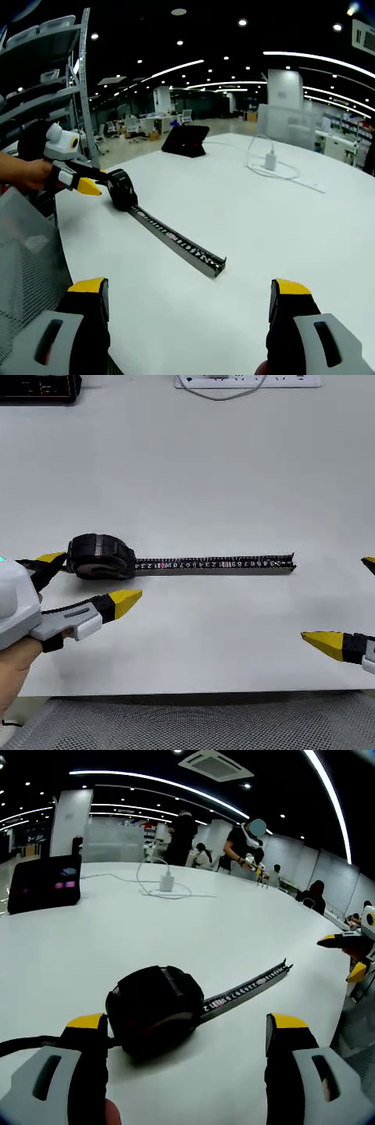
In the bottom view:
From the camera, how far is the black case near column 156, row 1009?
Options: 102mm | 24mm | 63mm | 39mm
102mm
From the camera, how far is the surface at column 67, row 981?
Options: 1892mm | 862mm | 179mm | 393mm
179mm
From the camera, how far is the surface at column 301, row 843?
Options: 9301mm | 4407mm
4407mm
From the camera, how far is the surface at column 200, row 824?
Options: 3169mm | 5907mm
5907mm
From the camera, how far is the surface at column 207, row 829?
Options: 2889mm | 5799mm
5799mm
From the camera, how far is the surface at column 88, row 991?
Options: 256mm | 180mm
180mm
